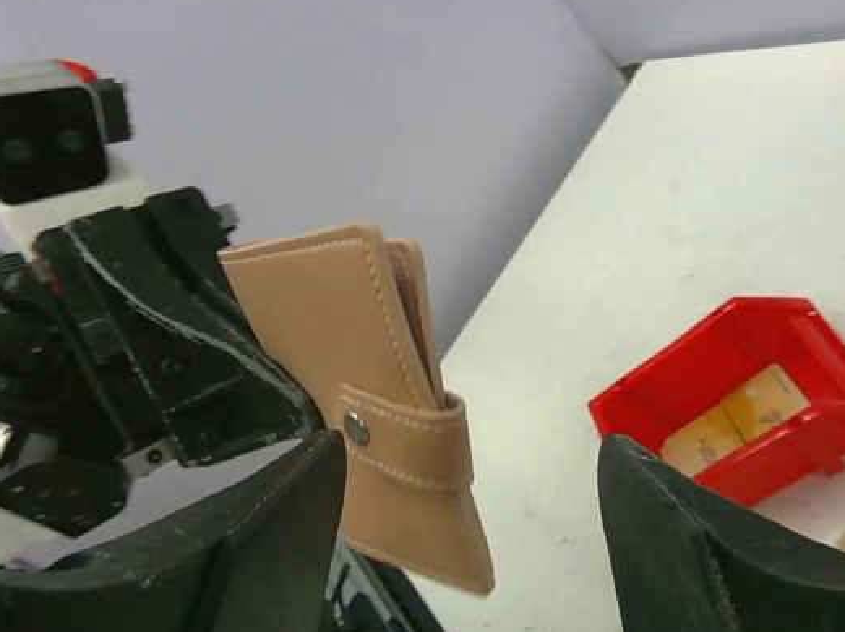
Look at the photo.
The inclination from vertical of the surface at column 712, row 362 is 4 degrees.
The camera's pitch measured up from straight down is 62 degrees.
